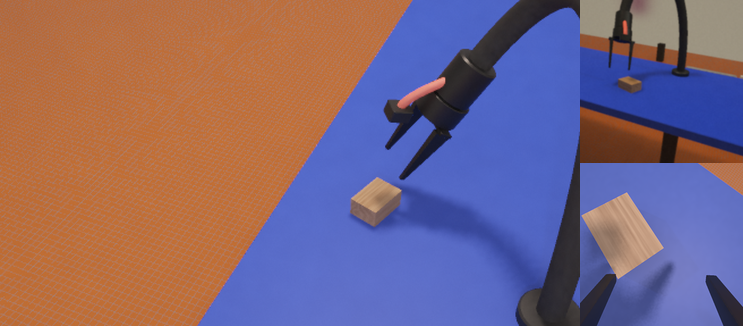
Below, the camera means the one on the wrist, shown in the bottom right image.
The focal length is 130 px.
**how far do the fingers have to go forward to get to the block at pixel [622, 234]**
4.2 centimetres

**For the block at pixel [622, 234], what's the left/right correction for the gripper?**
4.0 centimetres left

